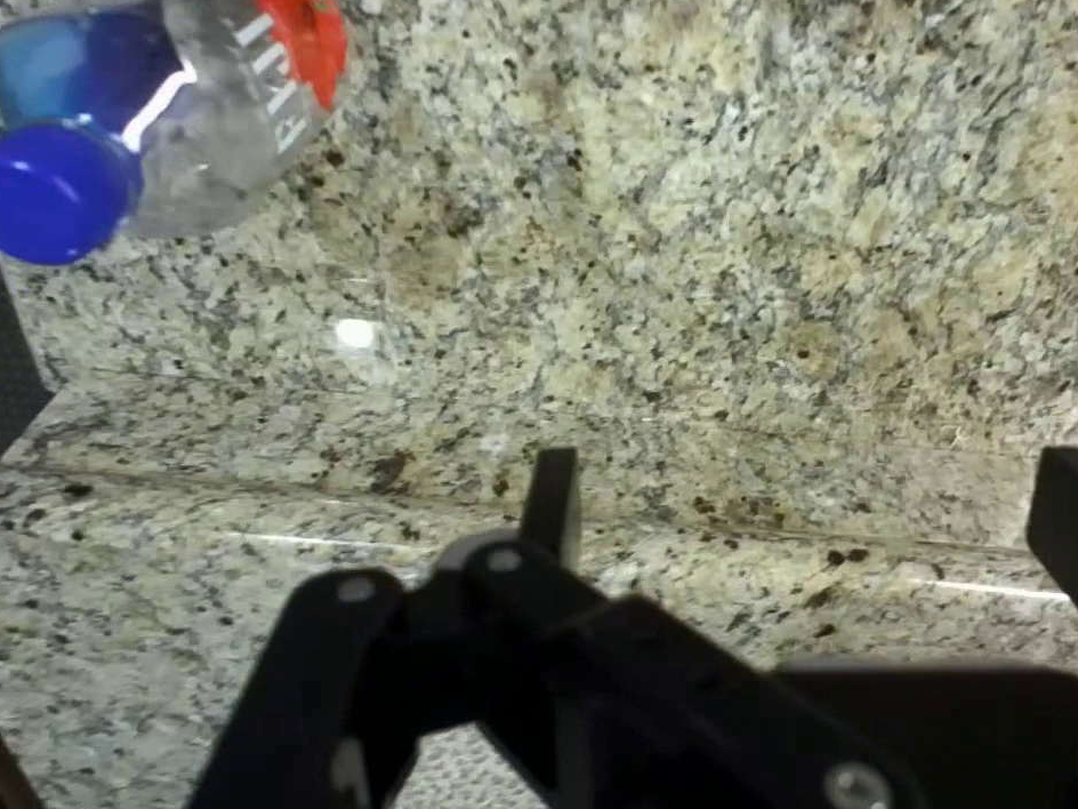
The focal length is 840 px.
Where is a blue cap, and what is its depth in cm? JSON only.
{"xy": [48, 178], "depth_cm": 19.1}
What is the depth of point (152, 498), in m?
0.358
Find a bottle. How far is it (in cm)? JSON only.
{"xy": [165, 90], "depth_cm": 22.3}
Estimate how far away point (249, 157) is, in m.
0.248
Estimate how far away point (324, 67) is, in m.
0.304
